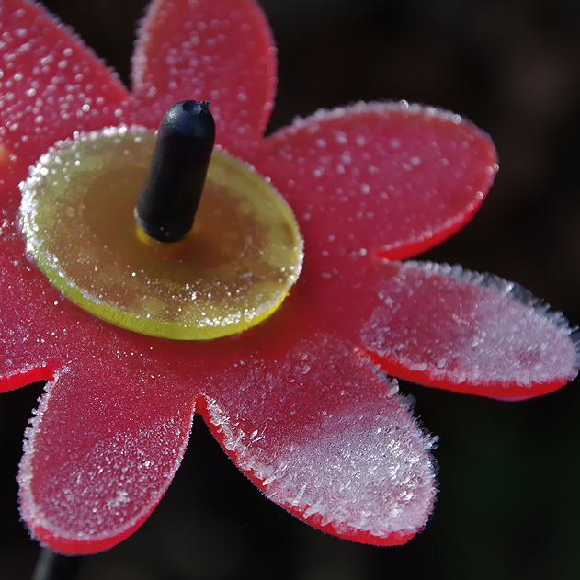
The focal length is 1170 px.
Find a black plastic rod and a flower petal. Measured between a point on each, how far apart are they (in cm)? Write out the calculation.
Black plastic rod: at (177, 171), depth ~ 9.6 cm
Flower petal: at (380, 176), depth ~ 11.7 cm
Offset in the image plane ~ 1.9 cm
Depth offset = 11.7 - 9.6 = 2.1 cm
Total distance = sqrt(offset in the image plane**2 + depth offset**2) = sqrt(1.9**2 + 2.1**2) = 2.8 cm
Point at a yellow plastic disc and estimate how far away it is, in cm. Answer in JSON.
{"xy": [143, 265], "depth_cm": 10.0}
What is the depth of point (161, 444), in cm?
9.0
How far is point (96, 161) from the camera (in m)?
0.107
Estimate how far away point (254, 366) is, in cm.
9.8
